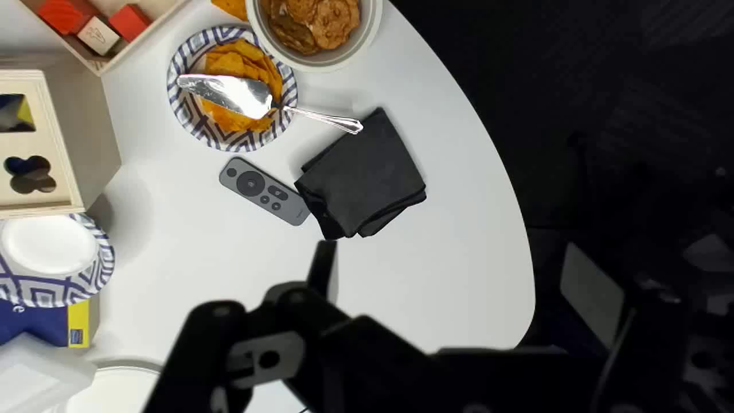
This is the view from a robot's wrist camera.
Q: From this vantage point, how far off is the grey remote? Use a full sentence. (Use 'n/a' if it's out of view.)
A: The camera is separated from the grey remote by 61.0 cm.
Q: For the log: distance between the point at (705, 71) and the point at (522, 143)? Use a full sentence.
A: Taking depth into account, the point at (705, 71) and the point at (522, 143) are 74.0 cm apart.
Q: Distance to the point at (455, 229) exceeds distance to the spatula at (229, 94) by how much? Use a full sentence. (Use 'n/a' if it's out of view.)
A: Subtracting the depth of the spatula at (229, 94) from that of the point at (455, 229) gives 20.0 cm.
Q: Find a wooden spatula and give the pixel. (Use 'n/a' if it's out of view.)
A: n/a
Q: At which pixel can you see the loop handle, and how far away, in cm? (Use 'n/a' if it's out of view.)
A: n/a
